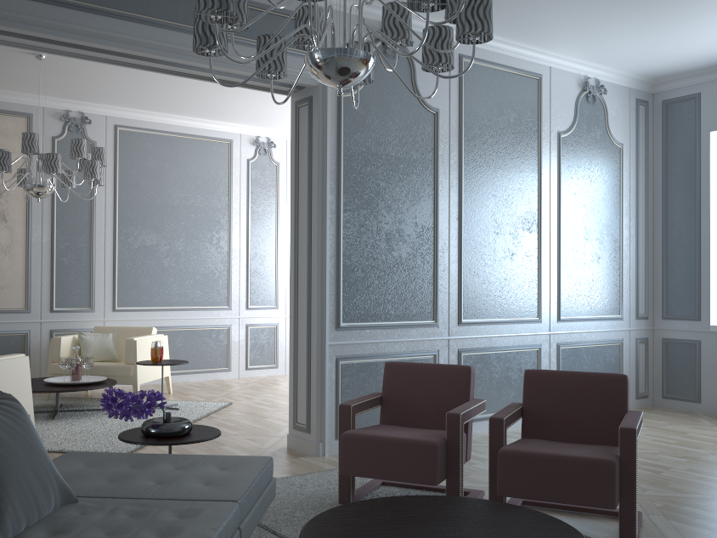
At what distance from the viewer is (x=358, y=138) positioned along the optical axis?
4.62m

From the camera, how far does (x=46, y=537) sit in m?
1.88

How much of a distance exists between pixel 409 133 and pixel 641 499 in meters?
2.56

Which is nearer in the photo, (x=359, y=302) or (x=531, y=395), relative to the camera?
(x=531, y=395)

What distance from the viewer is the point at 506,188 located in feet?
17.7

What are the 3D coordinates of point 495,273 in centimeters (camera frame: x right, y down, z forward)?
(96, 3, 532)

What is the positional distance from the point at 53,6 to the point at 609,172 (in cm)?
434

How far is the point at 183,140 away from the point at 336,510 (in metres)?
5.95

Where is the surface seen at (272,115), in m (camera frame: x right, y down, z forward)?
(-0.88, -1.57, 7.69)

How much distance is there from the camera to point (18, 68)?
604cm

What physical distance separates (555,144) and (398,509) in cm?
385

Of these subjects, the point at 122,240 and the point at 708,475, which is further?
the point at 122,240

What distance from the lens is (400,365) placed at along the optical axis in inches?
147

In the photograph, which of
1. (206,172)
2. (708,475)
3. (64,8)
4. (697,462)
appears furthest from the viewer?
(206,172)

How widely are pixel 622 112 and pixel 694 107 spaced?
1.88 ft

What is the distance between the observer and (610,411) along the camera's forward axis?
10.7 feet

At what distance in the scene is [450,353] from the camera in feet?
16.6

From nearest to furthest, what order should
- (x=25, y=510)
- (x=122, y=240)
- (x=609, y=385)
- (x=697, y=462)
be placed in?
(x=25, y=510) < (x=609, y=385) < (x=697, y=462) < (x=122, y=240)

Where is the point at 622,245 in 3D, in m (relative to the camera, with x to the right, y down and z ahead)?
(2.15, -0.19, 6.19)

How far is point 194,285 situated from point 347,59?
229 inches

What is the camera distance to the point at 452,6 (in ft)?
8.38

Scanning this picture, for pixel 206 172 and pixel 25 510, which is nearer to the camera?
pixel 25 510

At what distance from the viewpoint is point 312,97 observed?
4521 mm
